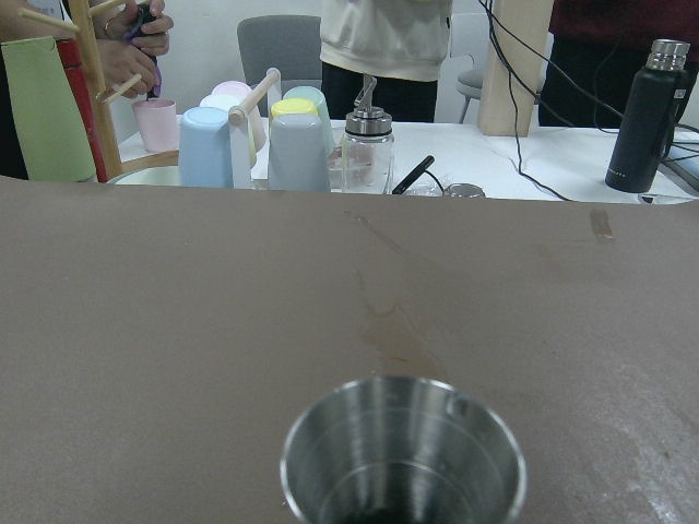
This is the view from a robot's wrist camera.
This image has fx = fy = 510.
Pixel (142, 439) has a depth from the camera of 25.0 centimeters.
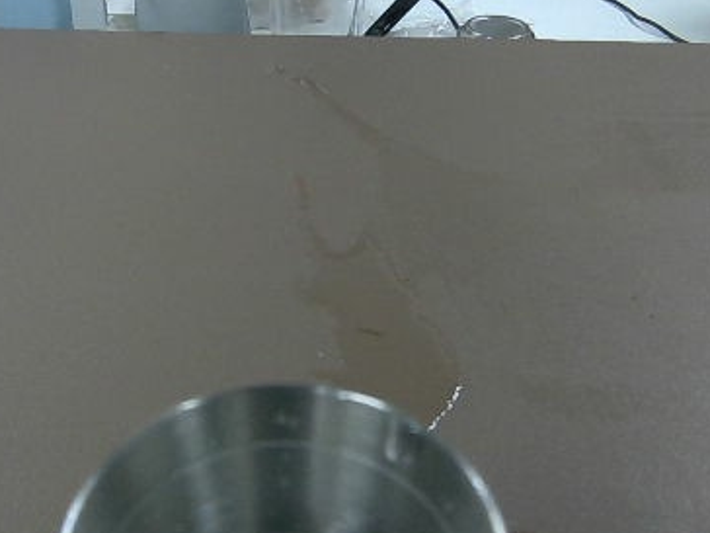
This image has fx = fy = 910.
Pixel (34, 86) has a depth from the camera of 44.1 centimeters.
